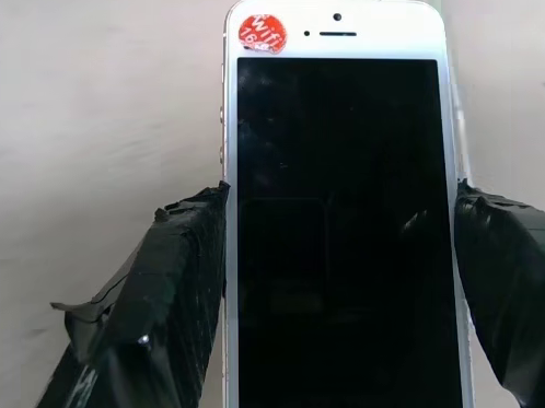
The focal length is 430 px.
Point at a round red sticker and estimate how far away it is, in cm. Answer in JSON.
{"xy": [261, 33], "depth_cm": 11.1}
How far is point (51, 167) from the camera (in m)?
0.118
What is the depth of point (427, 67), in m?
0.110
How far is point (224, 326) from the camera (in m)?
0.095
